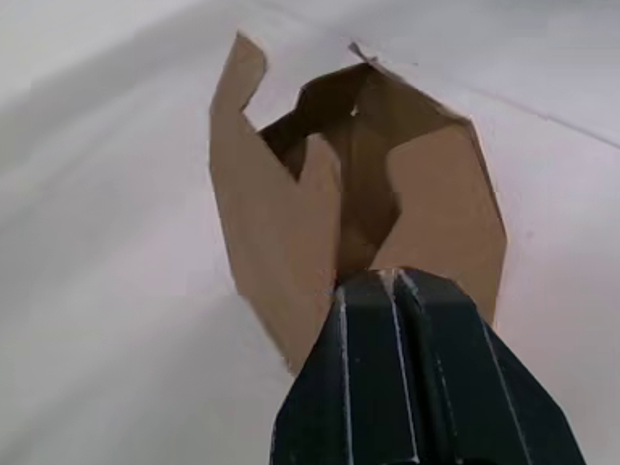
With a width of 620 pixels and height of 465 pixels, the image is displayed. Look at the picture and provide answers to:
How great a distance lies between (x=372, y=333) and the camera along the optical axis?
73mm

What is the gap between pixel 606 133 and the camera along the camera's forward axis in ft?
1.093

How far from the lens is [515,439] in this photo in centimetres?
6.0

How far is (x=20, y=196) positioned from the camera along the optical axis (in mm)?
375

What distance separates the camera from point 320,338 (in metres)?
0.077

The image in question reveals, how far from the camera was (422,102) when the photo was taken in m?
0.206

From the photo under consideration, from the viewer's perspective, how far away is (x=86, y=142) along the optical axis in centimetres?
40.6

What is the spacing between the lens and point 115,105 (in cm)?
43.3
